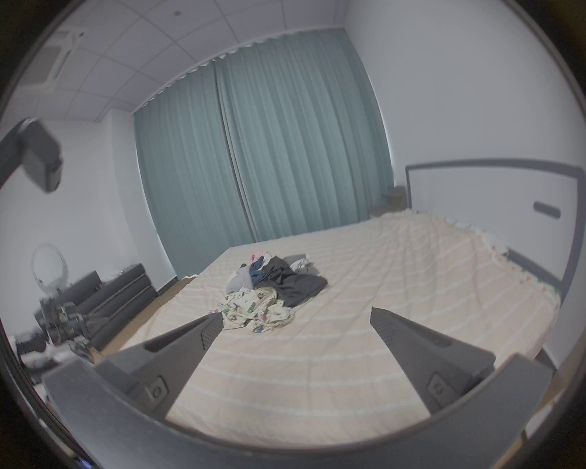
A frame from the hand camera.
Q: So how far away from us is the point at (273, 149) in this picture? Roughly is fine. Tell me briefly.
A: Roughly 5 ft.
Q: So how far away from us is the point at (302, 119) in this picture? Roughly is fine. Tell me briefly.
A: Roughly 5 ft.
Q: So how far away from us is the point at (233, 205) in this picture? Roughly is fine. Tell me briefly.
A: Roughly 6 ft.
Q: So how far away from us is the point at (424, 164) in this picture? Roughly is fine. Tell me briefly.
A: Roughly 3 ft.
